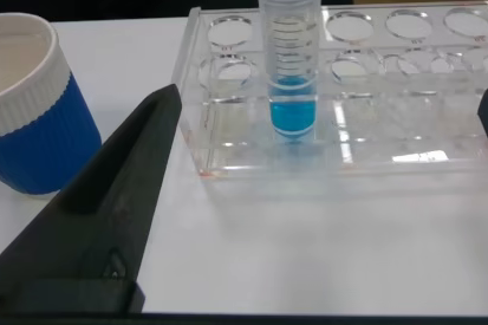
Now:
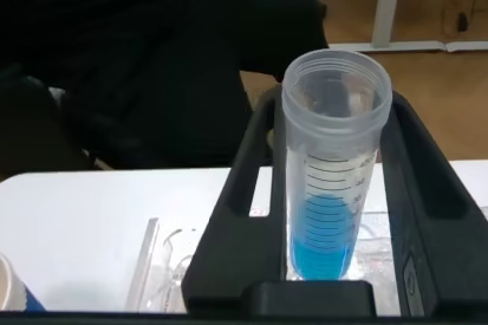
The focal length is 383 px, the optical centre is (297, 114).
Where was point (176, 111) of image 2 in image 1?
hidden
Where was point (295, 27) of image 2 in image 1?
out of view
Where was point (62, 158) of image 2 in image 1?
hidden
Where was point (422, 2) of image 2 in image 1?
out of view
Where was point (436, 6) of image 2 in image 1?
out of view
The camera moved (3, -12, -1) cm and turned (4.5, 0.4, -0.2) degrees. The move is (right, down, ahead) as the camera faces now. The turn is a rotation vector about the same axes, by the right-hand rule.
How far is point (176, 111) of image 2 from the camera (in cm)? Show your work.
In image 1: hidden, so can't triangulate
Depth by eye: about 68.4 cm
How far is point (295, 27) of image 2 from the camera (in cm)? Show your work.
In image 1: out of view, so can't triangulate
Depth by eye: about 98.4 cm
